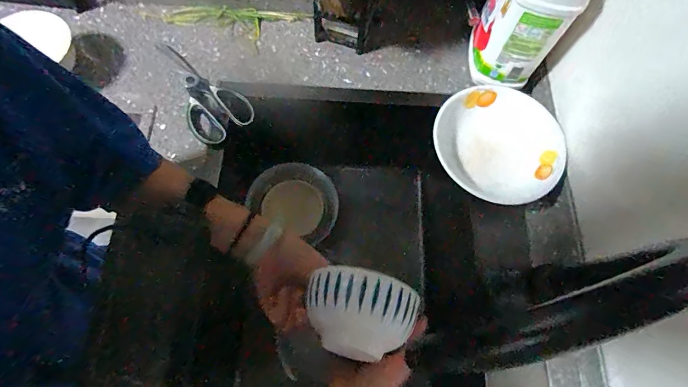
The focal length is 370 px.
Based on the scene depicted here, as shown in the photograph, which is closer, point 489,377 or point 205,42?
point 489,377

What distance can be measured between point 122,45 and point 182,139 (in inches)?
8.19

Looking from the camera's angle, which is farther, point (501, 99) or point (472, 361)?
point (501, 99)

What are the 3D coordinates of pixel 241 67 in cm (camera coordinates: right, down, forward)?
(-16.2, -19.8, 58.4)

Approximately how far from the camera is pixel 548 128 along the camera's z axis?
504mm

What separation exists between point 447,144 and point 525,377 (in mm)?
307

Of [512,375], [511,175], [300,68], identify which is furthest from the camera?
[300,68]

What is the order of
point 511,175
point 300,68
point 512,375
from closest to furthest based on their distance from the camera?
point 512,375 < point 511,175 < point 300,68

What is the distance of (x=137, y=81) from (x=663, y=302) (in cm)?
71.4

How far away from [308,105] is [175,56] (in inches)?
8.69

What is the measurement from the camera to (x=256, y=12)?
0.608 meters

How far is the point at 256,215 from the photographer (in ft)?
1.356

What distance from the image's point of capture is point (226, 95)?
54.4cm

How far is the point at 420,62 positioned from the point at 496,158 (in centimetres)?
19.8

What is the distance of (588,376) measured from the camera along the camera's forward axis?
0.422m

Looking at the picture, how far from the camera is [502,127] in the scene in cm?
53.1

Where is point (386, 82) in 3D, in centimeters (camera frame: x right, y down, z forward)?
(6.6, -17.4, 58.2)

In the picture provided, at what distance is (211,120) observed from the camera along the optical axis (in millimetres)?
534

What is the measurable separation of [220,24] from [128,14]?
0.487 feet

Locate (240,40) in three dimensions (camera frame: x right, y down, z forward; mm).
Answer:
(-167, -247, 598)

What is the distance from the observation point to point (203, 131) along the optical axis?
1.745ft

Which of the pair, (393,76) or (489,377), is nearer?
(489,377)

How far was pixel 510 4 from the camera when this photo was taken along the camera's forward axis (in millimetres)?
444
